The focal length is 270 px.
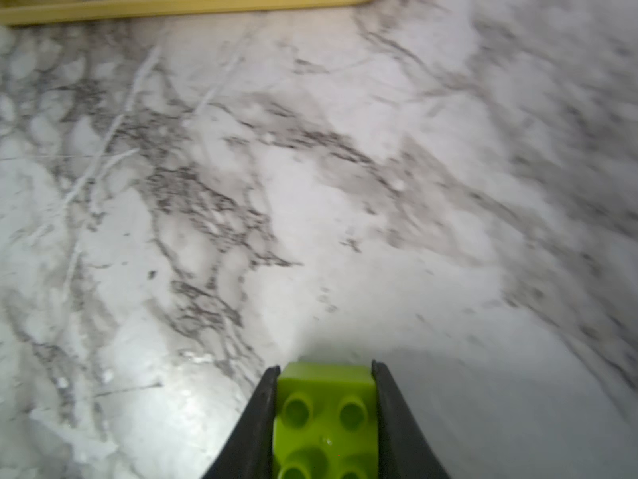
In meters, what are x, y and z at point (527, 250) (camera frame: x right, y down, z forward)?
(0.077, 0.004, 0.098)

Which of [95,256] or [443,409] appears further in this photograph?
[95,256]

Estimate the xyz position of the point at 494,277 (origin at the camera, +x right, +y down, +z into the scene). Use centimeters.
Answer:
(6.5, 1.3, 9.9)

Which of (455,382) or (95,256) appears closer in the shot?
(455,382)

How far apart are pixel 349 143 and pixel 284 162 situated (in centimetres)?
3.1

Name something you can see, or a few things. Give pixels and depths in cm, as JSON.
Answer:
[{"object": "lime lego brick", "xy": [325, 414], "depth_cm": 7.9}]

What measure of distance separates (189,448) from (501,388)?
11.7cm

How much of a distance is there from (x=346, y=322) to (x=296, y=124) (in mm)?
86

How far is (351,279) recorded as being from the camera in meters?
0.11

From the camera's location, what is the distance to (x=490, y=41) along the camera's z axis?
0.12 meters

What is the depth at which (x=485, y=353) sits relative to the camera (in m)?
0.10

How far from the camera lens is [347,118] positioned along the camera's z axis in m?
0.12

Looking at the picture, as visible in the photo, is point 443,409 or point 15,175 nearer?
point 443,409

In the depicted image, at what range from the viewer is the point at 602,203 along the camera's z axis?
0.10m

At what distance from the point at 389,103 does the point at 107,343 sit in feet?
0.53

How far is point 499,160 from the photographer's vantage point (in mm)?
106

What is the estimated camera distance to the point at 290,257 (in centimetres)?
11.4

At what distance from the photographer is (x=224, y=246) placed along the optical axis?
0.12 meters
